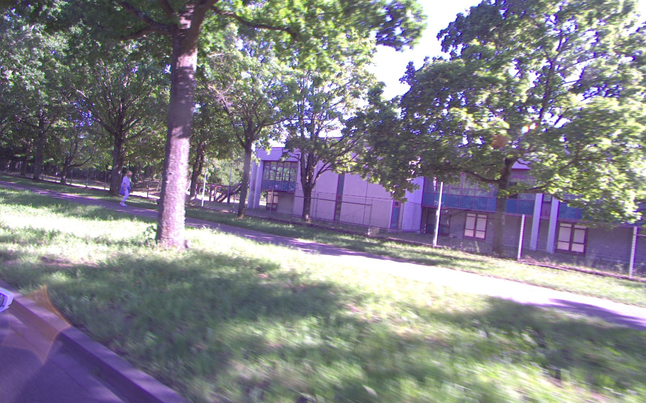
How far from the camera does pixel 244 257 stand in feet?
22.9

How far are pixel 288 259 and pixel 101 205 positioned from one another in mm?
12778

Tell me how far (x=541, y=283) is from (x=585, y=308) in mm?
1810

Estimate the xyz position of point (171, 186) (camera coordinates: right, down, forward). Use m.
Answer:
(-2.94, -0.45, 6.38)

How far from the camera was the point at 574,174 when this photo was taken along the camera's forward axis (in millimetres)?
14043

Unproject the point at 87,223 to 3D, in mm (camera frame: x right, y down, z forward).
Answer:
(-7033, 367, 9873)

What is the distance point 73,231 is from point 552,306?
9.82m

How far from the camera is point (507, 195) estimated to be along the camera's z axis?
42.3 ft

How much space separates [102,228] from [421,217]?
28018mm

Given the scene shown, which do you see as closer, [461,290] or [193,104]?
[461,290]

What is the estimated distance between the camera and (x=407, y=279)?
6.55 meters

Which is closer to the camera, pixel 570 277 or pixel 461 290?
pixel 461 290

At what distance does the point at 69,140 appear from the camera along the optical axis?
3297 cm

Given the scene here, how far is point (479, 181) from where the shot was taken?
1592cm

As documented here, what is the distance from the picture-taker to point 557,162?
12.3 m

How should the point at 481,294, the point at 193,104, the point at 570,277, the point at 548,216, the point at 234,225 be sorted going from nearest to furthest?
1. the point at 481,294
2. the point at 193,104
3. the point at 570,277
4. the point at 234,225
5. the point at 548,216

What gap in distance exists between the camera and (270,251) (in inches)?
316

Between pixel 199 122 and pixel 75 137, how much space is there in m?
19.3

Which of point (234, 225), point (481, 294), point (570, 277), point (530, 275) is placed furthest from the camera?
point (234, 225)

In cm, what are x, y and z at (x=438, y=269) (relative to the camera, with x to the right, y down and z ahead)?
(291, 144, 848)

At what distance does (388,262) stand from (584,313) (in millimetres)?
4128

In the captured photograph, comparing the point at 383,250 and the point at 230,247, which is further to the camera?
the point at 383,250

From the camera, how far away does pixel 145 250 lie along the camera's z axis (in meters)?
6.20
